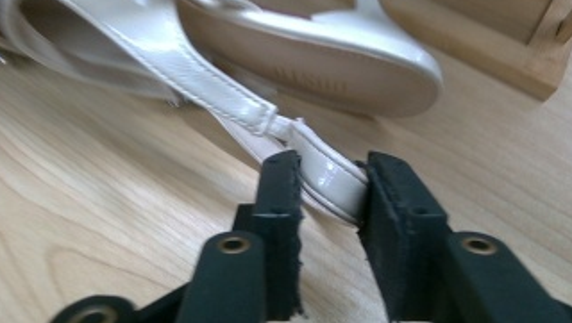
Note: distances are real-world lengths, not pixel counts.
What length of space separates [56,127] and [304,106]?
0.100 metres

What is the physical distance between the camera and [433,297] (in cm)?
7.5

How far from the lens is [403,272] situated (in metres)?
0.075

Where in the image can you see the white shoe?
[313, 52]

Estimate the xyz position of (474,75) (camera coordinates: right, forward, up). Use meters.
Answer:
(0.092, 0.185, 0.042)

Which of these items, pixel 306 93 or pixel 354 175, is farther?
pixel 306 93

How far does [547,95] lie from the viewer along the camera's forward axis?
0.176 meters

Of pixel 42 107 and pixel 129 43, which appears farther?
pixel 42 107

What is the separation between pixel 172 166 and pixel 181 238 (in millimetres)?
29

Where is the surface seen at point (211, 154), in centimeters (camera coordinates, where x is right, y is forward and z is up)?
(-2.9, 15.3, 0.3)

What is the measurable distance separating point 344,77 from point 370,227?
0.210 feet

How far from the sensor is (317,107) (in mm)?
168

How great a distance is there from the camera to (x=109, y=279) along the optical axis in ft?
0.410

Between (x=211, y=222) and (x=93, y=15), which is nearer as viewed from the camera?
(x=93, y=15)

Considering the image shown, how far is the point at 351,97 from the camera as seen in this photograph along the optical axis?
0.152 metres

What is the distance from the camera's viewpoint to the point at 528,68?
0.177 meters

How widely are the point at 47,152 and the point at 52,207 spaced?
25 mm

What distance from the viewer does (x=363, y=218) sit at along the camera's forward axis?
0.100m
